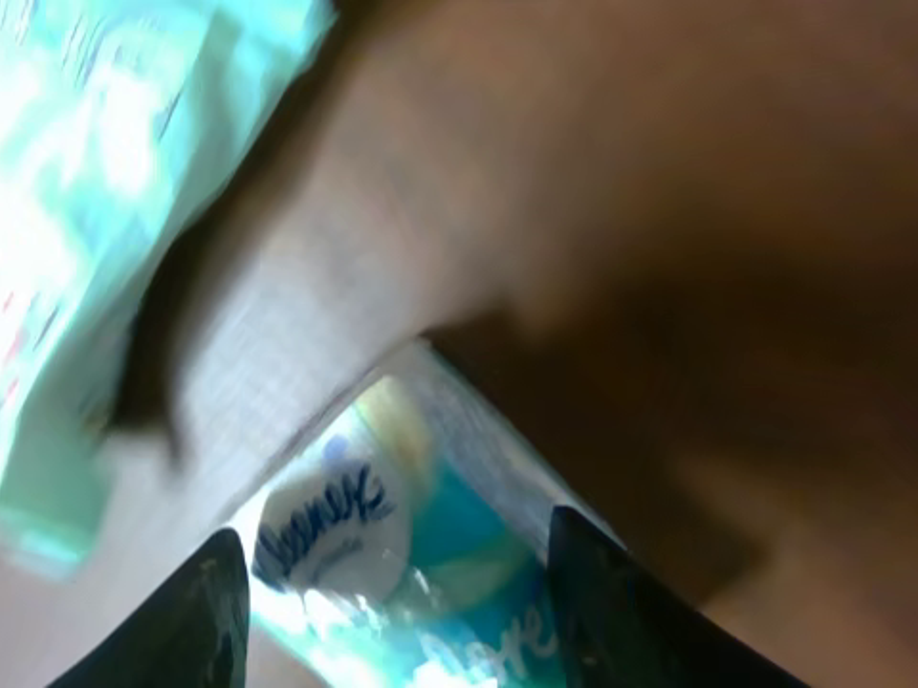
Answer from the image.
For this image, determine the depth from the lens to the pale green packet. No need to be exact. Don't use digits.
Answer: eighty-nine millimetres
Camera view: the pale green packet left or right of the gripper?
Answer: left
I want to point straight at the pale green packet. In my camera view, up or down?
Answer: up
